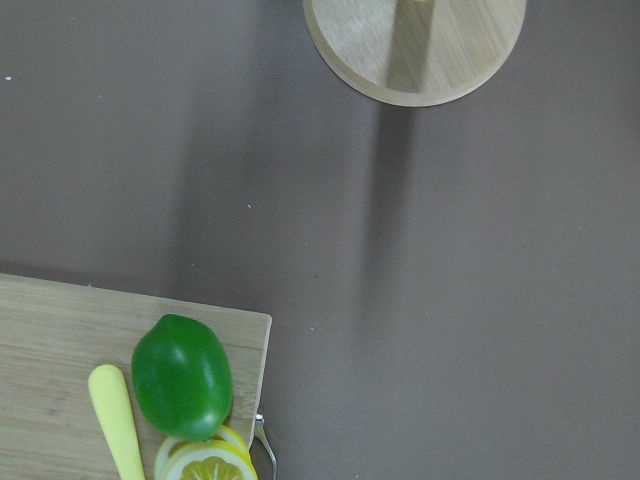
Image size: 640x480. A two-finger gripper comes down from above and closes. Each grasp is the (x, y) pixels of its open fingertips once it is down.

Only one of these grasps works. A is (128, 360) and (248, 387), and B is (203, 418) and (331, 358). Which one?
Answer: A

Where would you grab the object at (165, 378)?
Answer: [[132, 393], [245, 349]]

